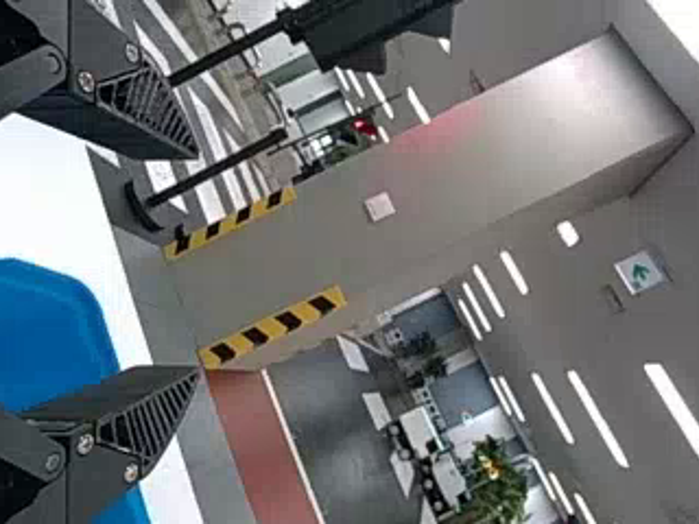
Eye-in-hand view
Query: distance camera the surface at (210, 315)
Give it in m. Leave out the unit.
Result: 2.49
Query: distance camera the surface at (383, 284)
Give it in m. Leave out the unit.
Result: 2.46
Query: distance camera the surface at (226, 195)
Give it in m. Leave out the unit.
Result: 4.53
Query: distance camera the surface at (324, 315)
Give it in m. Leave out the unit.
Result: 2.52
